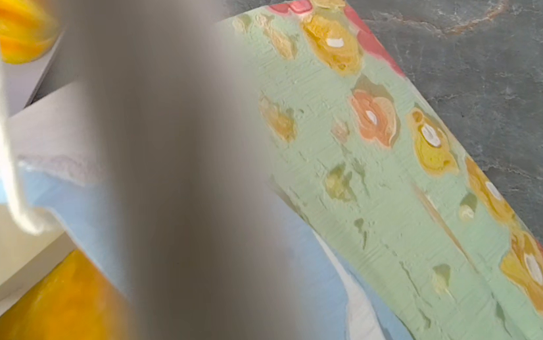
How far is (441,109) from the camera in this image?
15.10 inches

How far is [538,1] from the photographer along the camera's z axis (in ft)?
1.373

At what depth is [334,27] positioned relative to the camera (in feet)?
0.687

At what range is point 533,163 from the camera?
38.5cm

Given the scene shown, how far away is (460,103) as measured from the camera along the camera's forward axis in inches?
15.26

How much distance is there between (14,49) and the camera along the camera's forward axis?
321mm

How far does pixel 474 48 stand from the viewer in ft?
1.312

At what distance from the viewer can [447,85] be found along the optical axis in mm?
390
